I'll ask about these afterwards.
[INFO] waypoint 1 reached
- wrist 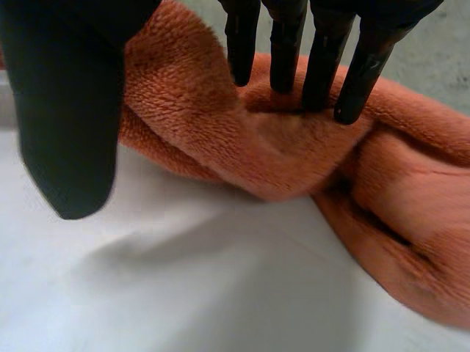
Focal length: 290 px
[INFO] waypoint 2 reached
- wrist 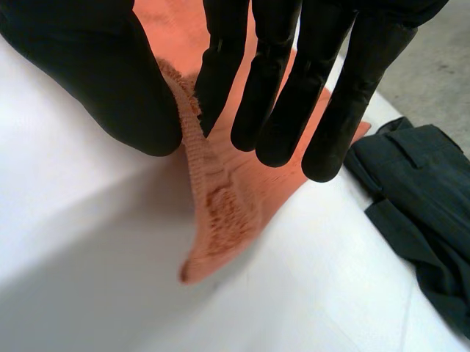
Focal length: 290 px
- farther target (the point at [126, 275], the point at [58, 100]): the point at [58, 100]
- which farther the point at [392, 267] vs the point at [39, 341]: the point at [392, 267]
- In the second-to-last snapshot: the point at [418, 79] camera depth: 544 mm
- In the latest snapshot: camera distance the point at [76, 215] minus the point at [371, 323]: -63 mm
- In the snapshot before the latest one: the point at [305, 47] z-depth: 660 mm
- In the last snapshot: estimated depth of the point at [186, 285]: 161 mm
